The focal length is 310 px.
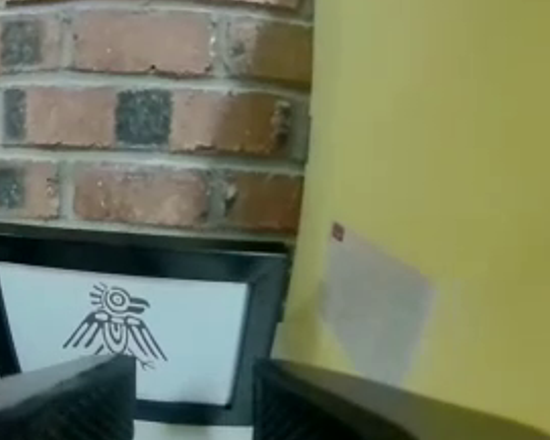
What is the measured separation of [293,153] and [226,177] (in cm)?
5.5

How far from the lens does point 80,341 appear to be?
12.7 cm

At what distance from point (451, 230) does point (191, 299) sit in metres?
0.10

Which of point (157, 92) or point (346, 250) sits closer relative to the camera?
point (346, 250)

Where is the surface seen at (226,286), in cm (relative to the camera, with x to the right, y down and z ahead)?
(-2.0, 2.9, 13.1)

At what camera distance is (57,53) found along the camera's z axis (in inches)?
6.71

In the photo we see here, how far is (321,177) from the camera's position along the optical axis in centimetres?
19.7

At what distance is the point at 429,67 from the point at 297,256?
0.17 metres

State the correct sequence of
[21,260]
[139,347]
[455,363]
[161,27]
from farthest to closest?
1. [161,27]
2. [139,347]
3. [21,260]
4. [455,363]

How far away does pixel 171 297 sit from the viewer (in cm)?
12.7

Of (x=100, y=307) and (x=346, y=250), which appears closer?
(x=100, y=307)

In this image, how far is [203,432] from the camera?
0.15 meters

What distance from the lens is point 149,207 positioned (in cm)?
22.0

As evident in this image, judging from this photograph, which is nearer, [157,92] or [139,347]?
[139,347]

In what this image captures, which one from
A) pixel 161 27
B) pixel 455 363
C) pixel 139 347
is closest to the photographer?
pixel 455 363

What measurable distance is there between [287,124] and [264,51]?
5.8 cm

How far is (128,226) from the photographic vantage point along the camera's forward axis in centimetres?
22.0

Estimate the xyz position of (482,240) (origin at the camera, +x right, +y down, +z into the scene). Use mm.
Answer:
(56, 6, 80)

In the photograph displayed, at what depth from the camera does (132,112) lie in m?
0.20

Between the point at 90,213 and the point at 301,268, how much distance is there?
16.9 centimetres

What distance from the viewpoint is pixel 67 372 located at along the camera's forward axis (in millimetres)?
65

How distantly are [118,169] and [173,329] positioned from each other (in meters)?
0.14

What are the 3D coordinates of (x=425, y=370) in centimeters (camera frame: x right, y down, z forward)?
(5.1, 4.8, 9.5)
